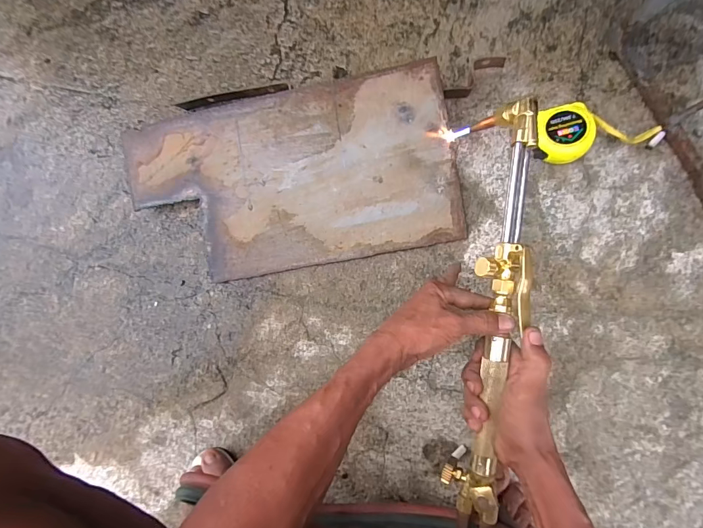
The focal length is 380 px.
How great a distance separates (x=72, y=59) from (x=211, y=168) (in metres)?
0.361

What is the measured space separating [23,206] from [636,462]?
0.991 metres

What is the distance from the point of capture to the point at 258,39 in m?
0.615

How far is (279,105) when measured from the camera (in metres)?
0.550

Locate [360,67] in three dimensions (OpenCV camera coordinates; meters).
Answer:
(0.015, -0.307, 0.587)

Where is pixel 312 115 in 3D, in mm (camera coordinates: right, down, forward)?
(-56, -215, 544)

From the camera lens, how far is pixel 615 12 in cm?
53.7

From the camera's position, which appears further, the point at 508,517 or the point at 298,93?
the point at 298,93

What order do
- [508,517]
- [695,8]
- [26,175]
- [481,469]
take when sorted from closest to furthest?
1. [481,469]
2. [508,517]
3. [695,8]
4. [26,175]

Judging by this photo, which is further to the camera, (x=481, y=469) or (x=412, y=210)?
(x=412, y=210)

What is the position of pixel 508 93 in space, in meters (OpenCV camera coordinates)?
(0.229, -0.248, 0.548)

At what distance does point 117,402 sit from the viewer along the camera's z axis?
578mm

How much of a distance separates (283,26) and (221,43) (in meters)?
0.106

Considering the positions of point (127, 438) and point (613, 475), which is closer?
point (613, 475)

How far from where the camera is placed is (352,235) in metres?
0.549

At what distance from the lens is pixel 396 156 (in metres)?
0.534

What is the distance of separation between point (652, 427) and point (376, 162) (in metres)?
0.491

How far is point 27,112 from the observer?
2.154 feet

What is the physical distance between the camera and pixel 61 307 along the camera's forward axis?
2.002 feet

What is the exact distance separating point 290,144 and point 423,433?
447 millimetres

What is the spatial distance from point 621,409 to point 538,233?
246mm

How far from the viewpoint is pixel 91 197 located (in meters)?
0.626

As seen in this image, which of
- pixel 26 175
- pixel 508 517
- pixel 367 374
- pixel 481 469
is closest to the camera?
pixel 367 374
